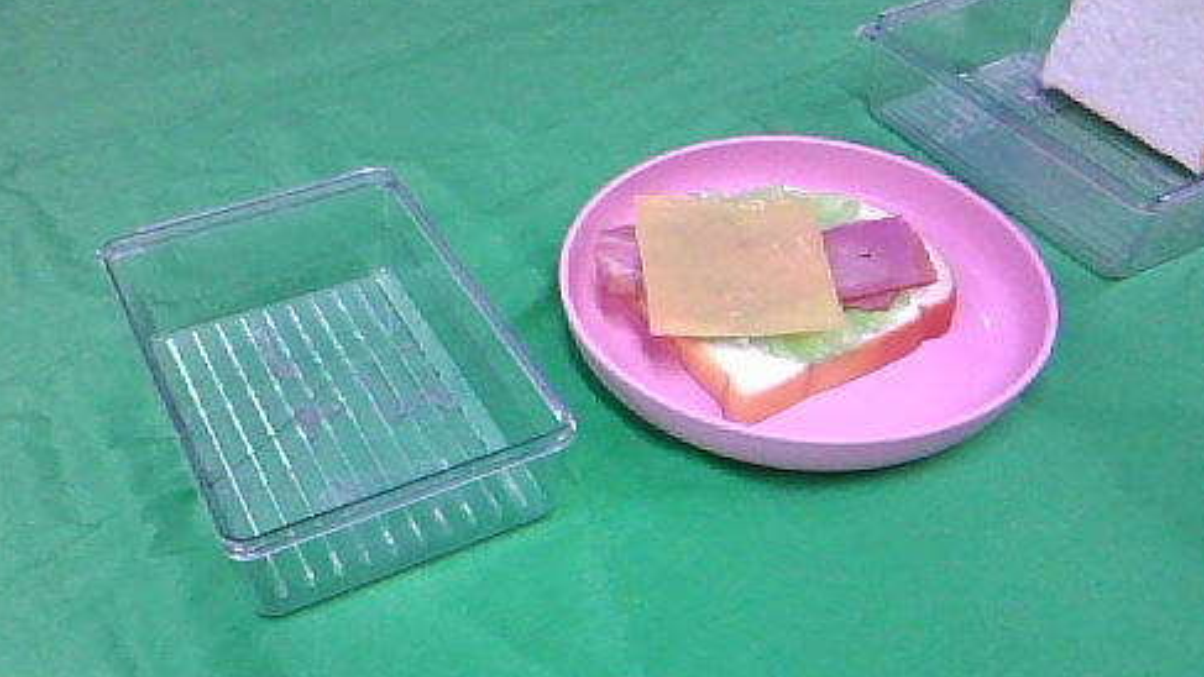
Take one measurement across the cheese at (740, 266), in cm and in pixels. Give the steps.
Real span ~ 8.0 cm
Opposite edges: (644, 266), (829, 266)
Apparent span = 829 - 644 = 185 px
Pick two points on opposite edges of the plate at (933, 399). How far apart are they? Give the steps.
Real span ~ 20.7 cm
Opposite edges: (564, 303), (1056, 303)
Apparent span = 1056 - 564 = 492 px
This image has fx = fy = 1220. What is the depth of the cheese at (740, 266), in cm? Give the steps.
Depth = focal length * real span / apparent span = 1220 * 8.0 / 185 = 52.8 cm
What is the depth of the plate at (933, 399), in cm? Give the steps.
Depth = focal length * real span / apparent span = 1220 * 20.7 / 492 = 51.3 cm
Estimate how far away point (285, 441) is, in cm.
50.5
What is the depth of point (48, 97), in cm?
68.9
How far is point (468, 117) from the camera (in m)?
0.674
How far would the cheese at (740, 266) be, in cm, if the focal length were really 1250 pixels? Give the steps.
Depth = focal length * real span / apparent span = 1250 * 8.0 / 185 = 54.1 cm
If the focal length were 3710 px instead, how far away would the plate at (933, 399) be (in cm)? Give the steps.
Depth = focal length * real span / apparent span = 3710 * 20.7 / 492 = 156.1 cm
